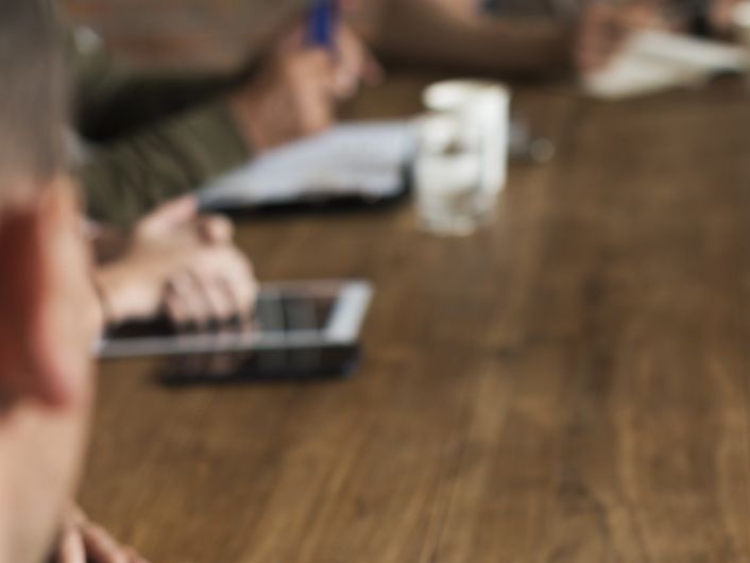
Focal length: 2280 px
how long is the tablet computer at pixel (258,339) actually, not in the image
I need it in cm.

About 24 cm

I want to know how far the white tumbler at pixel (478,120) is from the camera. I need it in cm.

About 233 cm

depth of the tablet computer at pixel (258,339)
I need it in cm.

About 205 cm

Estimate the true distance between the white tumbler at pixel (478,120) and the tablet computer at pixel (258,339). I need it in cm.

About 41 cm

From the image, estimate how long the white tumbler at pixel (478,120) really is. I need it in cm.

About 12 cm

